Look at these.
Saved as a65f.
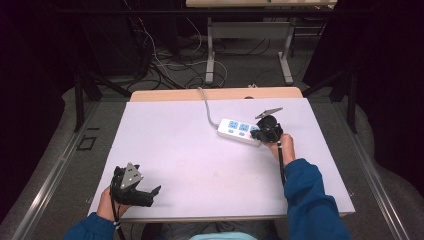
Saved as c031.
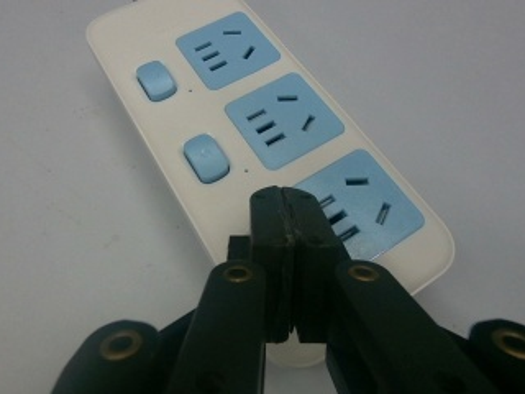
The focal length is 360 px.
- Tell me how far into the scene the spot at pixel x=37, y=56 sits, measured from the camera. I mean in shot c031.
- approx. 7.3 in
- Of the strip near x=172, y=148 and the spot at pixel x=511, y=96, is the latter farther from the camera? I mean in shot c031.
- yes
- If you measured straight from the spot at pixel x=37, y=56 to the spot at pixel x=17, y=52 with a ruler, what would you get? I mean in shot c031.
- approx. 0.5 in
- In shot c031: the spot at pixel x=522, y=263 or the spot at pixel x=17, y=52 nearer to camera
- the spot at pixel x=522, y=263
